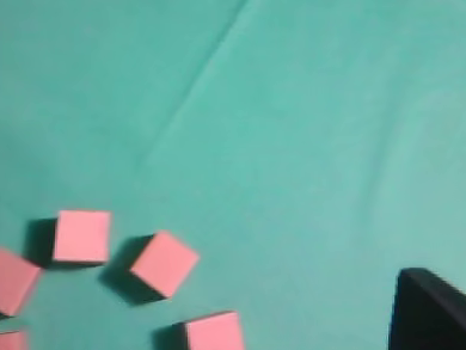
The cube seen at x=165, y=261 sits 34.8 cm from the camera.
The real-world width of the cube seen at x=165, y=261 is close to 2.9 cm.
